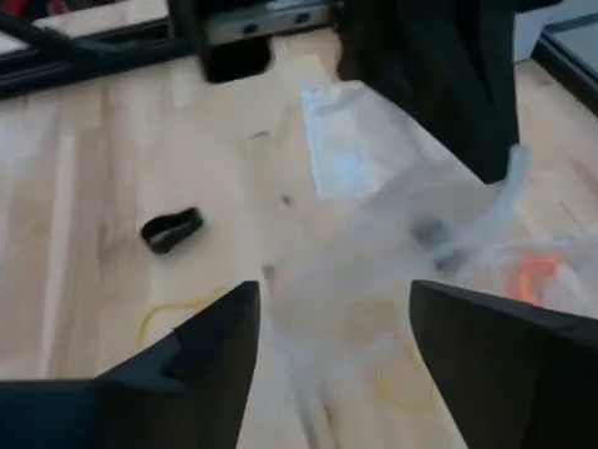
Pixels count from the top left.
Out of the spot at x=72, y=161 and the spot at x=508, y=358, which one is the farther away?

The spot at x=72, y=161

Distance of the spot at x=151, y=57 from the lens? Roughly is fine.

Roughly 51 cm

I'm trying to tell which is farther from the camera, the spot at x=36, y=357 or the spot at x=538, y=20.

The spot at x=538, y=20

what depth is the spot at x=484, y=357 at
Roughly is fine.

Roughly 8 cm

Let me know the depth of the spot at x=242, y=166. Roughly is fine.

Roughly 40 cm

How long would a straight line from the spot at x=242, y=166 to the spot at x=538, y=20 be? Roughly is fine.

Roughly 35 cm

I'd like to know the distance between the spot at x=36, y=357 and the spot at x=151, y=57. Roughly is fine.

Roughly 38 cm

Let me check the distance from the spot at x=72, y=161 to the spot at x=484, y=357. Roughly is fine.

Roughly 45 cm

